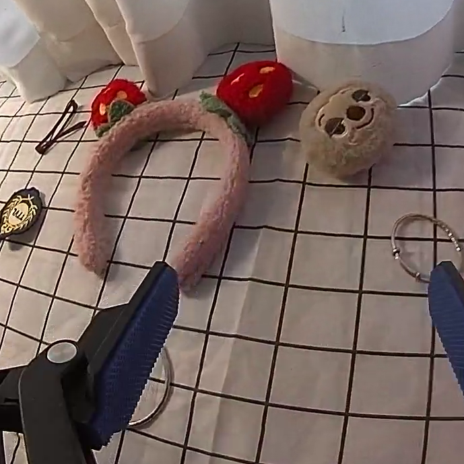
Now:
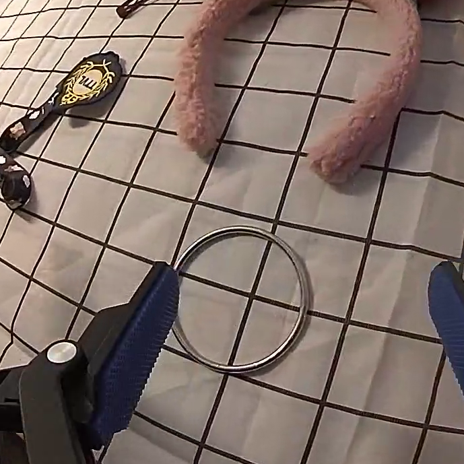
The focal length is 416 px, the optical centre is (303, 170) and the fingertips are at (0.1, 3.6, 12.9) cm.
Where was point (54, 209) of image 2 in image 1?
[4, 315]
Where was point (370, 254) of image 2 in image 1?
[209, 342]
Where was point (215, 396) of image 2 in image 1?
[118, 443]
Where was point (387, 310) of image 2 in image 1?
[220, 382]
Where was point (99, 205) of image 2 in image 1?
[34, 312]
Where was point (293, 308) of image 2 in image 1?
[161, 381]
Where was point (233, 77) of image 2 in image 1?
[118, 209]
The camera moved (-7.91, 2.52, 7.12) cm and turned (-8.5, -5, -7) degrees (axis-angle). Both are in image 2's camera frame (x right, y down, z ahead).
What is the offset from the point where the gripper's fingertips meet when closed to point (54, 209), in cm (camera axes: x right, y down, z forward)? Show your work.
In image 1: (4, 315)
Lens distortion: too large to triangulate
Depth by eye ~ 23.2 cm
Right of the camera ~ -16.1 cm
Down from the camera ~ 2.5 cm
Offset = (right, down, depth) - fingertips = (-16.1, 2.5, 23.2) - (0.1, 3.6, 12.9) = (-16.2, -1.1, 10.3) cm
Between the fingers? no
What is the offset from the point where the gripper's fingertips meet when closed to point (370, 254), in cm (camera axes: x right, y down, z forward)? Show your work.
In image 1: (209, 342)
Lens distortion: too large to triangulate
Depth by eye ~ 18.9 cm
Right of the camera = (x - centre x) * depth / focal length = (370 - 303) * 18.9 / 416 = 3.0 cm
Down from the camera = (y - centre y) * depth / focal length = (254 - 170) * 18.9 / 416 = 3.8 cm
Offset = (right, down, depth) - fingertips = (3.0, 3.8, 18.9) - (0.1, 3.6, 12.9) = (2.9, 0.2, 6.0) cm
Between the fingers? no
